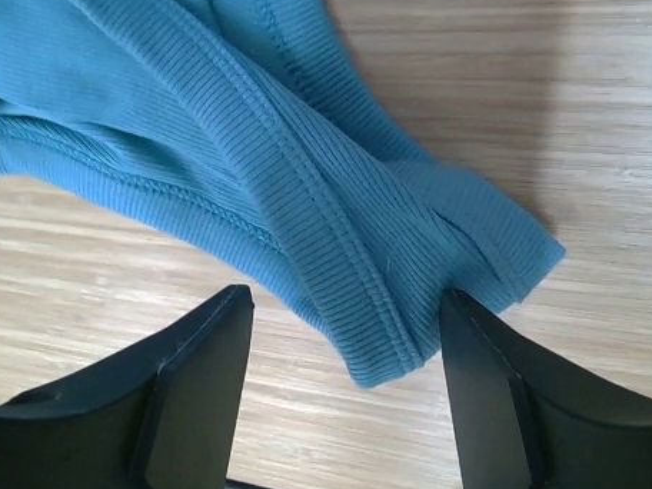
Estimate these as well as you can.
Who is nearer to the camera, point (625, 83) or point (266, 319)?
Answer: point (625, 83)
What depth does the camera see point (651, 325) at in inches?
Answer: 6.2
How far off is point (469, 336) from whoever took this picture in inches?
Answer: 4.3
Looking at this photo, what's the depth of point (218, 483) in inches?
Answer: 4.6
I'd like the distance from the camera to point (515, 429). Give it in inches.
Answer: 3.1
